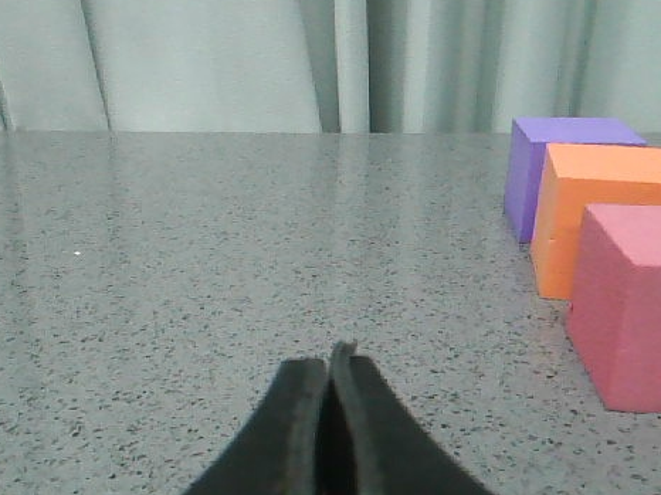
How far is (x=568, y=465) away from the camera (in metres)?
0.229

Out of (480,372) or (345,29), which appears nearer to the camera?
(480,372)

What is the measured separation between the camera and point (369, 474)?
8.1 cm

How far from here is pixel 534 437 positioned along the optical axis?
24.3 centimetres

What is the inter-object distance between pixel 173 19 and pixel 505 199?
34.5cm

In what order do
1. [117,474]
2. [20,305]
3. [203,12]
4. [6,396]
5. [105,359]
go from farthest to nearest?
[203,12], [20,305], [105,359], [6,396], [117,474]

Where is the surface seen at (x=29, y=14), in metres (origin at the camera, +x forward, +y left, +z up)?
(0.602, 0.260, 0.201)

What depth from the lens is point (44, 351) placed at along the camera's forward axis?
0.295m

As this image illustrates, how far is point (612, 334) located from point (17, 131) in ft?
1.887

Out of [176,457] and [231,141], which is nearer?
[176,457]

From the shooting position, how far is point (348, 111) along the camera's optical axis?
2.105ft

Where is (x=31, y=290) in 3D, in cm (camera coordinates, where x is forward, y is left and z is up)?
(34.9, 14.9, -2.1)

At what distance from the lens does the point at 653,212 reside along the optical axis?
27.8 cm

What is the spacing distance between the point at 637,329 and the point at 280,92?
1.482 ft

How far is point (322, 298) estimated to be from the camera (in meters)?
0.338

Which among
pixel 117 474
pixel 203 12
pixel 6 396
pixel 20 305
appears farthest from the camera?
pixel 203 12

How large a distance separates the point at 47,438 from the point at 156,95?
45.1 centimetres

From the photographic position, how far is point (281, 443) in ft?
0.288

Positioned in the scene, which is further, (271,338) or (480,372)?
(271,338)

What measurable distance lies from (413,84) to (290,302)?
36.3 centimetres

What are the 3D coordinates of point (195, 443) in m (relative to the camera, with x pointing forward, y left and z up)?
(0.240, 0.047, -0.067)

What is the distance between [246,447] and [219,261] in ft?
0.972

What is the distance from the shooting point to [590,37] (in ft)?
2.105
